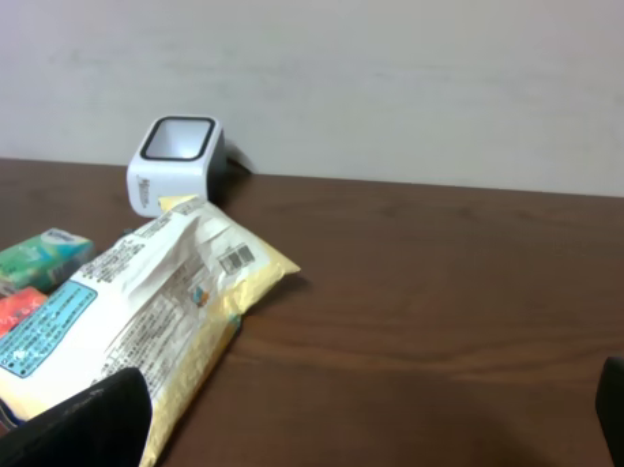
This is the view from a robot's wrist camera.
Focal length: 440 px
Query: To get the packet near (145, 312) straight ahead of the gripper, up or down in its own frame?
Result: down
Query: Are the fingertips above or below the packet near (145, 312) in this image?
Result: below
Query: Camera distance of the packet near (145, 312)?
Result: 10.7 inches
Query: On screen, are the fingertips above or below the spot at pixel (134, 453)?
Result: above
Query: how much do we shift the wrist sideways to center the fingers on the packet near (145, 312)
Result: left: 5.4 inches
